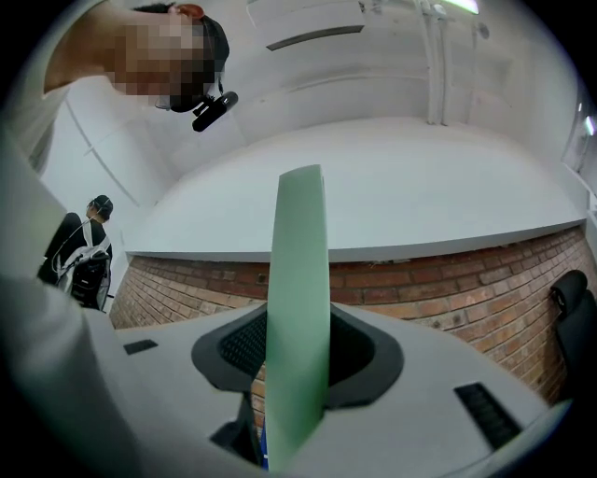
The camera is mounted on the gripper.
[INFO] greater camera distance (point 416,222, point 193,311): point 193,311
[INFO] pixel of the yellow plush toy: not found
[INFO] pale green folder (x, y): 299,307
